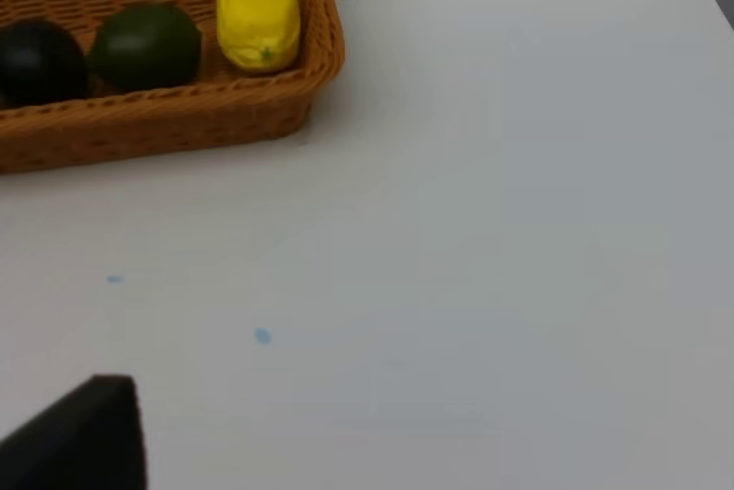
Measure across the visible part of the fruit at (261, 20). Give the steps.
Actual size ≈ 5.6 cm
Edge pixels: (217, 20), (299, 20)
Size in the image = 299 - 217 = 82 px
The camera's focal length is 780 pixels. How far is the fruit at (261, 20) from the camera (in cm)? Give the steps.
Depth = focal length × actual size / size in the image = 780 × 5.6 / 82 = 53.3 cm
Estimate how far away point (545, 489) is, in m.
0.384
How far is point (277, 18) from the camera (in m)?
0.544
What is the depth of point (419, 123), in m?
0.568
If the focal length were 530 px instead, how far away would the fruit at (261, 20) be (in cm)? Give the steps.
Depth = focal length × actual size / size in the image = 530 × 5.6 / 82 = 36.2 cm
